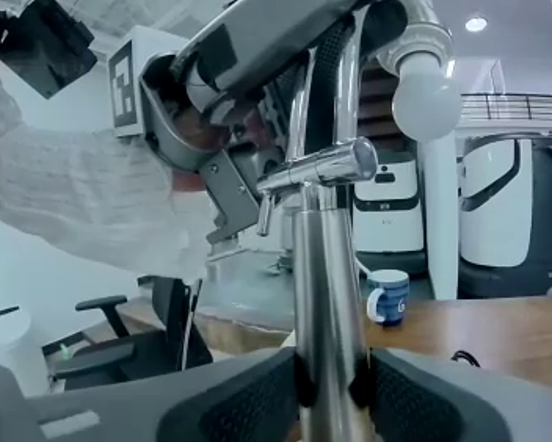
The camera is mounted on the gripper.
camera range to the surface at (515, 196): 90 centimetres
lens-to-upright post seen at (330, 340) distance: 9 centimetres
additional distance the surface at (210, 336) beyond the surface at (267, 322): 24 centimetres
Euclidean distance the upright post seen at (330, 340) to the surface at (242, 311): 169 centimetres
distant one of the surface at (457, 228), the surface at (242, 311): The surface at (242, 311)
depth reading for the surface at (226, 344): 156 centimetres
